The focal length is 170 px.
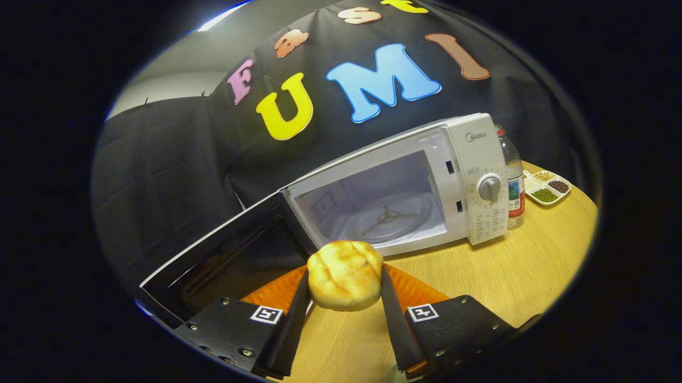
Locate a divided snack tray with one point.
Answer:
(549, 187)

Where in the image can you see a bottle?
(512, 175)

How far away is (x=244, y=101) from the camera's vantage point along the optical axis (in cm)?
68.1

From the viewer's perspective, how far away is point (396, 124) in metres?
0.50

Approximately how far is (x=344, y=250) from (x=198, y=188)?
1.00 metres

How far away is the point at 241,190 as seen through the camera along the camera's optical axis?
882 millimetres

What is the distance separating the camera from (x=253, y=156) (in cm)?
76.9

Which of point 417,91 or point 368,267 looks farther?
point 417,91

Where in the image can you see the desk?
[506, 276]

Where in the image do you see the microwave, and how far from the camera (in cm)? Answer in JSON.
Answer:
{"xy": [474, 175], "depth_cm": 19.0}

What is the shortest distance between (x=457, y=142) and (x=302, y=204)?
297mm

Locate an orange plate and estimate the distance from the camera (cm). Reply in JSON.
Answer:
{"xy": [413, 290], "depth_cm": 8.7}

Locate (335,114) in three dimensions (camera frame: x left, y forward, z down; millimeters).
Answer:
(37, 565, -349)

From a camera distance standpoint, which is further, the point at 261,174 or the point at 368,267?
the point at 261,174

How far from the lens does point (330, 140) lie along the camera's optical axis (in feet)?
2.02

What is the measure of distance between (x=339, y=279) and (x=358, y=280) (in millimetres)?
13

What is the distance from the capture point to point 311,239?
13.58 inches

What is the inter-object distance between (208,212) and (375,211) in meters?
0.87

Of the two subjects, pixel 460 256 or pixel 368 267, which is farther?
pixel 460 256

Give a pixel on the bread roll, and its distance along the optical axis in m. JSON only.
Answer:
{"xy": [344, 274], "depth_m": 0.109}

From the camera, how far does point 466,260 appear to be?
22.4 centimetres

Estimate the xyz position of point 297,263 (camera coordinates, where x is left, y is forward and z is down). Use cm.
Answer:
(8.9, 29.6, 13.8)

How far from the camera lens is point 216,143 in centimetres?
82.3
